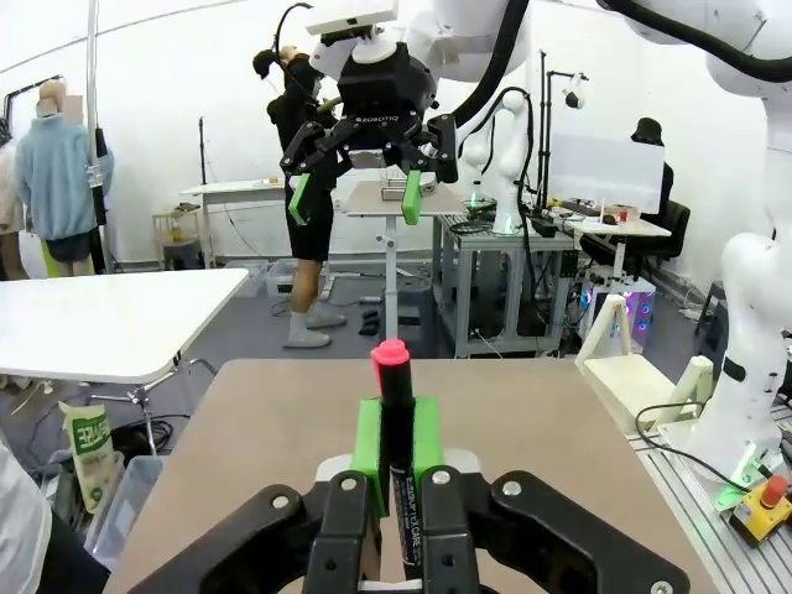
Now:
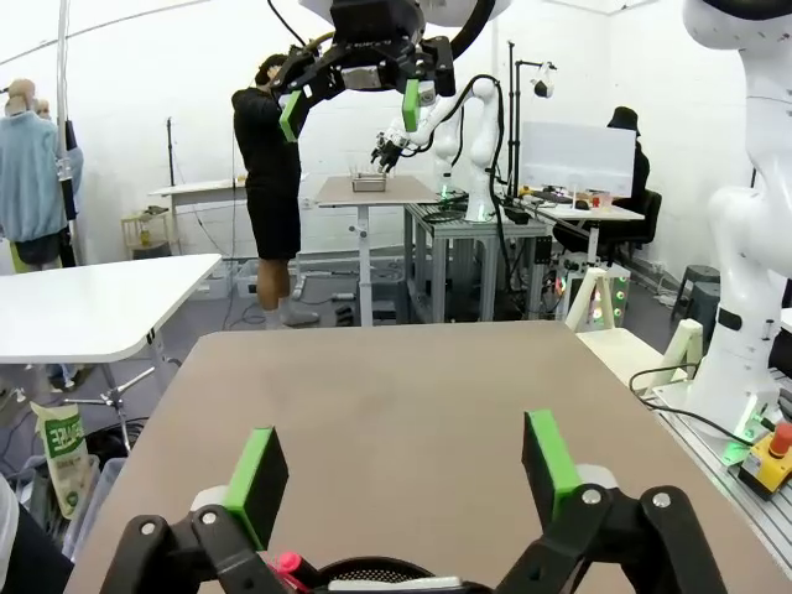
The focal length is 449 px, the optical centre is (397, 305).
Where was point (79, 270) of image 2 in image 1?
[109, 279]
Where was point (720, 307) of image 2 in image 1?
[726, 356]
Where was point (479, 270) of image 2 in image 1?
[505, 279]
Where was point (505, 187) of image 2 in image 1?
[534, 196]
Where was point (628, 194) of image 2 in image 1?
[655, 211]
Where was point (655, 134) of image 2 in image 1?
[680, 144]
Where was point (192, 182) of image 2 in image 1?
[223, 181]
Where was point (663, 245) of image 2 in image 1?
[691, 258]
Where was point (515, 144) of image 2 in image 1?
[545, 154]
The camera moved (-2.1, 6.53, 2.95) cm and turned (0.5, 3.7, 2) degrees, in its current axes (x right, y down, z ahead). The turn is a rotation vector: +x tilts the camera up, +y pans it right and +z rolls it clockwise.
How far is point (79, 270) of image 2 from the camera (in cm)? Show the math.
In image 1: (109, 279)
Lens distortion: too large to triangulate
Depth by eye ≈ 107.7 cm
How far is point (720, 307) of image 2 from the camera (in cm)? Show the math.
In image 1: (726, 356)
Lens distortion: too large to triangulate
Depth by eye ≈ 58.0 cm
